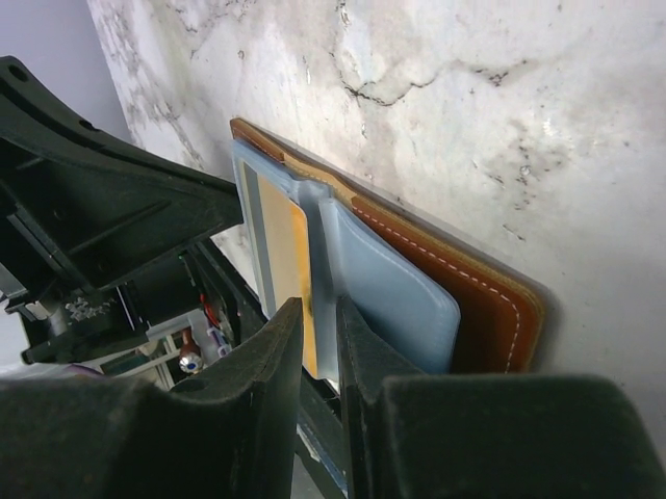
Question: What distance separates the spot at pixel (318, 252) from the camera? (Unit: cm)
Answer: 13.6 cm

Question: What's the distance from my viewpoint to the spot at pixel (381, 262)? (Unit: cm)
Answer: 10.8 cm

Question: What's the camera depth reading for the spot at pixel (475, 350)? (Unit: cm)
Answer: 9.5 cm

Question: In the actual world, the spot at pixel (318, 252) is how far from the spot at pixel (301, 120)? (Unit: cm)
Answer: 4.5 cm

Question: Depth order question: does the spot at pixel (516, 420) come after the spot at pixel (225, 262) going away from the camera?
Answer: no

